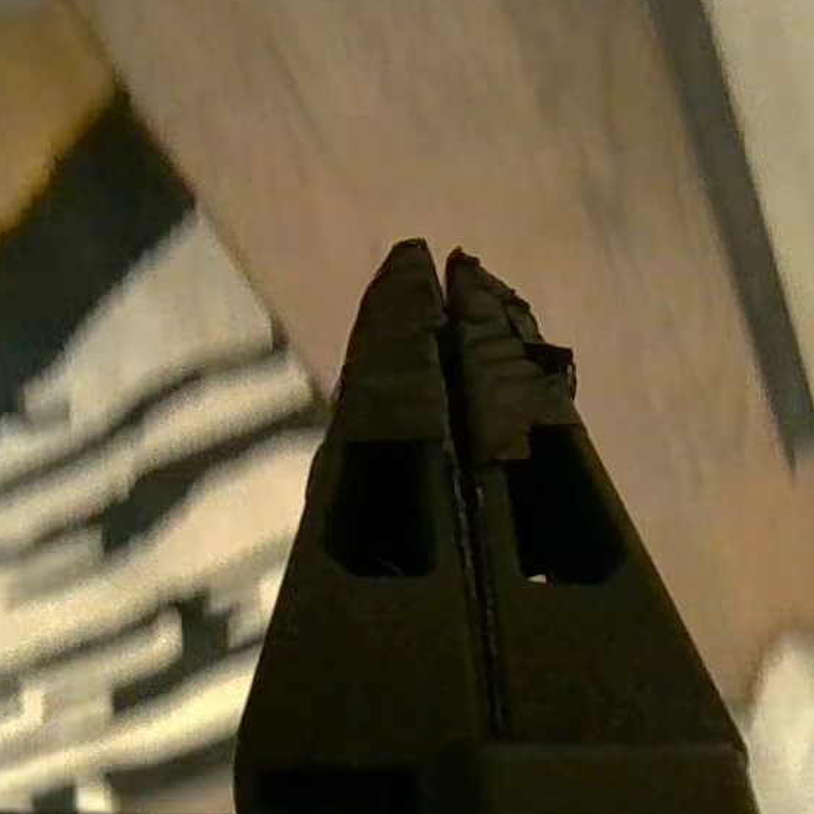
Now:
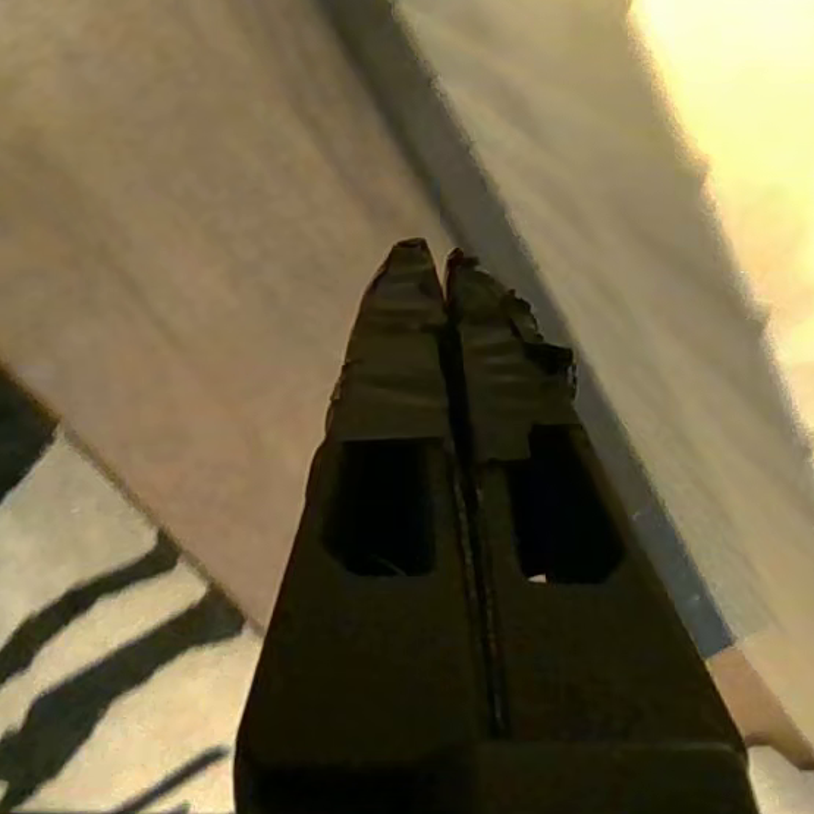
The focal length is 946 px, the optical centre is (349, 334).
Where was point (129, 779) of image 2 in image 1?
[211, 544]
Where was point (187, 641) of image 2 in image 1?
[279, 425]
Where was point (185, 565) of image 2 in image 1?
[290, 352]
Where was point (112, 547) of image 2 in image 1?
[228, 327]
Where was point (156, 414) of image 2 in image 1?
[290, 207]
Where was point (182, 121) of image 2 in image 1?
out of view
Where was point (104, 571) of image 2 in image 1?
[218, 349]
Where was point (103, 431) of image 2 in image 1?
[240, 217]
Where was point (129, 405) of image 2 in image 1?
[267, 195]
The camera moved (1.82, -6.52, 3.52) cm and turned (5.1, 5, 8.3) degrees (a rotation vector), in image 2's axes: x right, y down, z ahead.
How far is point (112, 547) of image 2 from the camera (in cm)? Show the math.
Match in image 1: (228, 327)
Lens distortion: small
Corrected for the turn = (228, 327) rotated by (-5.1, -5, -8.3) degrees = (149, 436)
Parallax in y = 436 - 547 = -111 px
Pixels from centre = 436 - 334 = 102 px
Depth = (focal length × move down - pixels from centre × move ahead) / parallax = (946 × (-6.52) - 102 × 3.52) / (-111) = (-6167.92 - 359.04) / (-111) = -6526.96 / (-111) = 58.8 cm
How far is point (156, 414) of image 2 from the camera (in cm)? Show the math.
Match in image 1: (290, 207)
Lens distortion: small
Corrected for the turn = (290, 207) rotated by (-5.1, -5, -8.3) degrees = (196, 307)
Parallax in y = 307 - 414 = -107 px
Pixels from centre = 307 - 334 = -27 px
Depth = (focal length × move down - pixels from centre × move ahead) / parallax = (946 × (-6.52) - (-27) × 3.52) / (-107) = (-6167.92 - (-95.04)) / (-107) = -6072.88 / (-107) = 56.8 cm
